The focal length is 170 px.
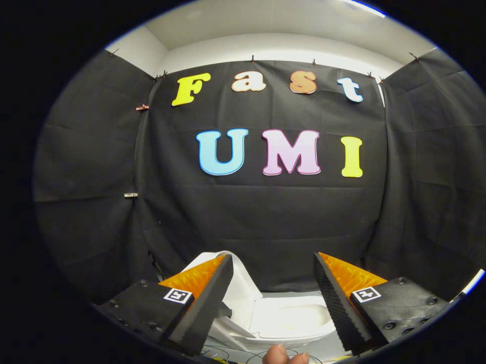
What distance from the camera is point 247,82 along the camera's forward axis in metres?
1.008

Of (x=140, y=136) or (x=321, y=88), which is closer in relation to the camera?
(x=321, y=88)

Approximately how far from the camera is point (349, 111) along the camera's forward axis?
2.927 ft

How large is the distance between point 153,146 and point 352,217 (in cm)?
153.4

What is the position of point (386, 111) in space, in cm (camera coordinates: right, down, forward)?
(106.2, -67.2, 81.1)

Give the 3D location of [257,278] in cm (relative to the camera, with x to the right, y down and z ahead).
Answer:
(7.2, 78.8, 100.5)

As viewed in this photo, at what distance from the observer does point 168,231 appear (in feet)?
3.550

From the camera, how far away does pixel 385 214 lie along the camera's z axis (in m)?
0.826

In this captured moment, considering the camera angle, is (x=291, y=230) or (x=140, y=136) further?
(x=140, y=136)

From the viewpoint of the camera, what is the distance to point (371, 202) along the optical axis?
34.59 inches

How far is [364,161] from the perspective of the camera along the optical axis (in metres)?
0.877

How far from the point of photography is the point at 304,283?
962 millimetres

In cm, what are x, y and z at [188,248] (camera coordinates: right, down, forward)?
(-40.9, 53.1, 106.1)

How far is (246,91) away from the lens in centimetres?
100.5

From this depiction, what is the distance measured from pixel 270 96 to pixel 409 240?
4.753ft

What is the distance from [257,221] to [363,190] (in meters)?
0.740

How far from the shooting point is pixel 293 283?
3.199 ft

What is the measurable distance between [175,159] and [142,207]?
0.501 m

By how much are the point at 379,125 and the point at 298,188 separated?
852 millimetres

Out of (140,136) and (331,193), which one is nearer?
(331,193)

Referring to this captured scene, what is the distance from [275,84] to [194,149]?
76.0cm
